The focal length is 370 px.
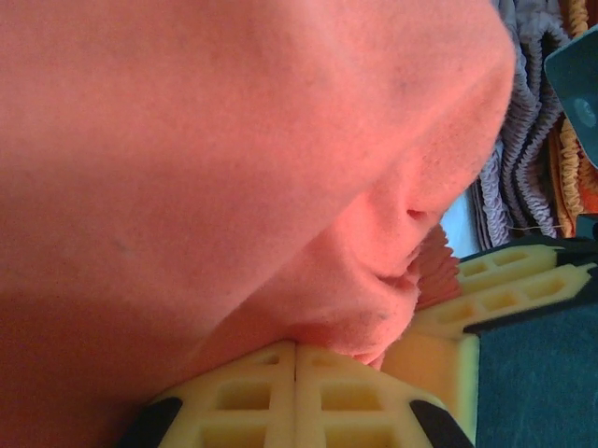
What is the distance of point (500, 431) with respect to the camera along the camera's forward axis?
91 mm

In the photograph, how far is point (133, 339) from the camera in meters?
0.06

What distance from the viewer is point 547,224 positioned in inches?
8.94

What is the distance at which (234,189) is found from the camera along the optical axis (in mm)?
59

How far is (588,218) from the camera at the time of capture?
13.1cm

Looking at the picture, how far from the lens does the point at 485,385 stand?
0.09 meters

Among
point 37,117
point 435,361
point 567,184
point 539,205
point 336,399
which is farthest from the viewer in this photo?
point 539,205

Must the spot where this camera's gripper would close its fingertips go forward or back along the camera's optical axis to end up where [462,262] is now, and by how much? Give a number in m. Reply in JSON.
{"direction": "forward", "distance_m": 0.039}

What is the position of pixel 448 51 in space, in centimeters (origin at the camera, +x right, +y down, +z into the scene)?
(2.9, -3.3, 6.9)

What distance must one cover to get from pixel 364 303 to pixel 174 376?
0.136 feet

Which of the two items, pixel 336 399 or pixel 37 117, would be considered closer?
pixel 37 117

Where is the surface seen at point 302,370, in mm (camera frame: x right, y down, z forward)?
(2, 29, 75)

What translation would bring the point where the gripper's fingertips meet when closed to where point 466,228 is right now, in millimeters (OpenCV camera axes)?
(112, -34, 144)

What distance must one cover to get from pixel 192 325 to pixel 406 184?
0.172 ft

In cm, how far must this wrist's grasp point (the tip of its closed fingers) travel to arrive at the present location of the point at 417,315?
3.9

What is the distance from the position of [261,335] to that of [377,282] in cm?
2.8

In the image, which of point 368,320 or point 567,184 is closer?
point 368,320

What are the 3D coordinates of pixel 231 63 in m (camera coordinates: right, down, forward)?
(-0.009, -0.024, 0.054)

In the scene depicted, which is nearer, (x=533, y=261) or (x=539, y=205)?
(x=533, y=261)

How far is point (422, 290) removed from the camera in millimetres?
108

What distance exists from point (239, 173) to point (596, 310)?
8.4cm

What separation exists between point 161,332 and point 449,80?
0.228 ft

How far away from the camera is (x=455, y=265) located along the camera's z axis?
0.364 feet

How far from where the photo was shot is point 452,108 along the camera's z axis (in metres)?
0.07

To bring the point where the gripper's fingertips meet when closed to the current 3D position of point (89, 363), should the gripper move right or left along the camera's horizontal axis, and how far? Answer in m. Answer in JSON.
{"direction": "left", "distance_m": 0.034}

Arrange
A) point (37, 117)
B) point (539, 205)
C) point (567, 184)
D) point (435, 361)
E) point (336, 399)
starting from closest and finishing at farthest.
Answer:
point (37, 117) → point (336, 399) → point (435, 361) → point (567, 184) → point (539, 205)
